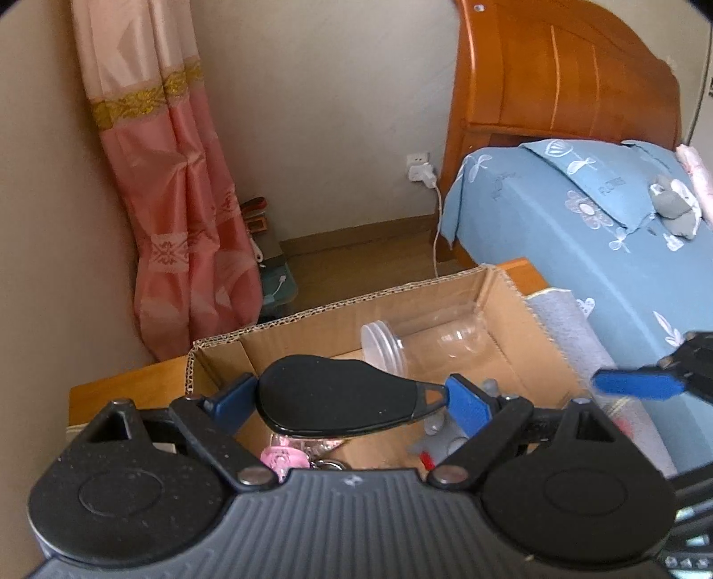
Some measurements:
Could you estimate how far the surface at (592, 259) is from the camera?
Around 56 cm.
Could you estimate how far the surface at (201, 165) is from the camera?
Around 57 cm.
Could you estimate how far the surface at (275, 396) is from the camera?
Around 13 cm.
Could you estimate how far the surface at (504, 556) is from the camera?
Around 4 cm.
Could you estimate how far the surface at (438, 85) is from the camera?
Around 87 cm.
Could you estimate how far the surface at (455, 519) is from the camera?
Around 5 cm.
